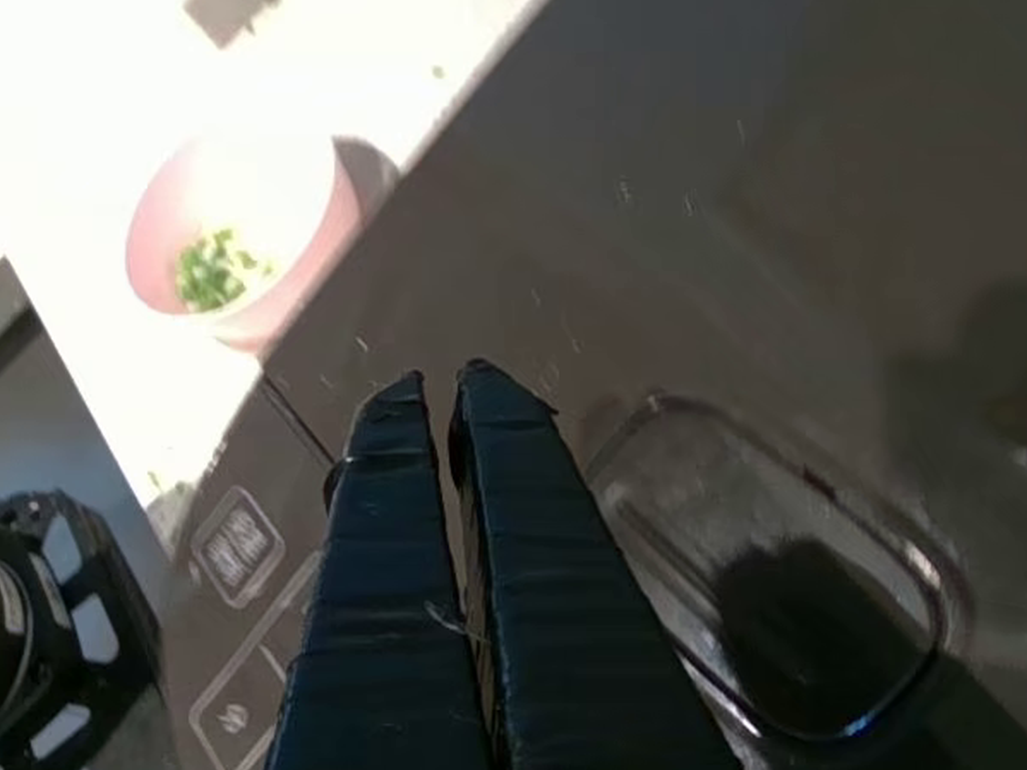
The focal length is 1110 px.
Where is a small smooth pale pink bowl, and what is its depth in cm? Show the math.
Pixel: (256, 180)
Opposite edges: (178, 318), (300, 135)
Size in pixels = √((300 - 178)² + (318 - 135)²) = 220 px
Real size ≈ 10.9 cm
Depth = focal length × real size / size in pixels = 1110 × 10.9 / 220 = 55.0 cm
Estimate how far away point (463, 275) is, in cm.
20.9
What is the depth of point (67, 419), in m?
0.762
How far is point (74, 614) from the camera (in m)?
0.492
